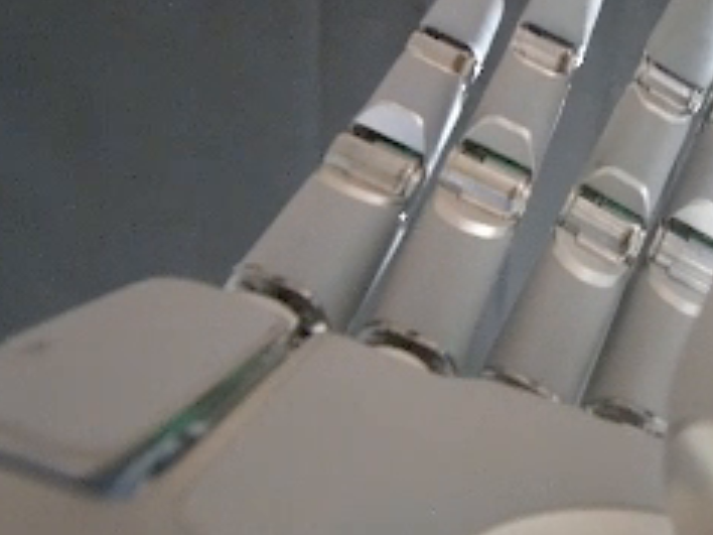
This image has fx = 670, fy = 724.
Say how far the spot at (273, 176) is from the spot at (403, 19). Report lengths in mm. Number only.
203
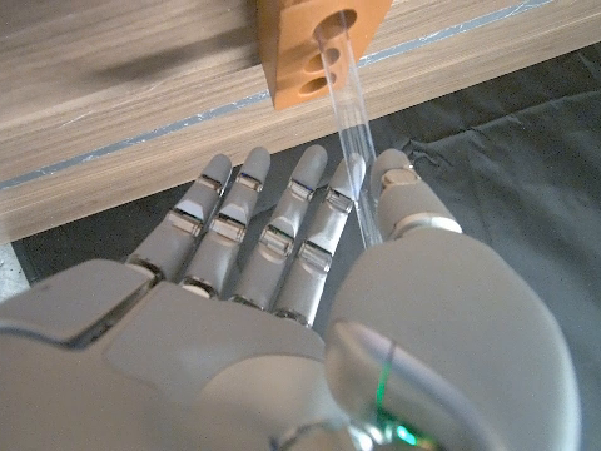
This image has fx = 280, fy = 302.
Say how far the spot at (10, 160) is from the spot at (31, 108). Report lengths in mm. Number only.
88
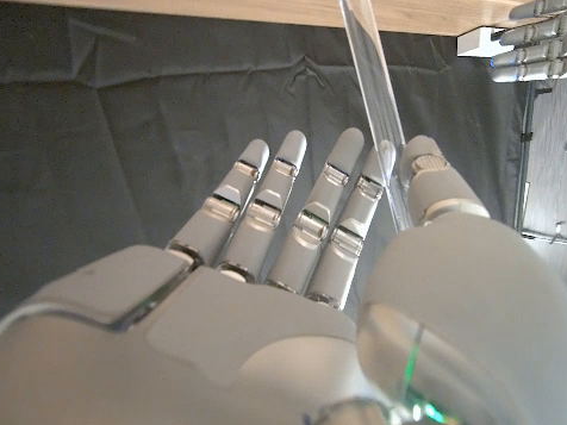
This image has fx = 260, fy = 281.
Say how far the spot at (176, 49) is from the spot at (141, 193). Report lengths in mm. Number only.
258
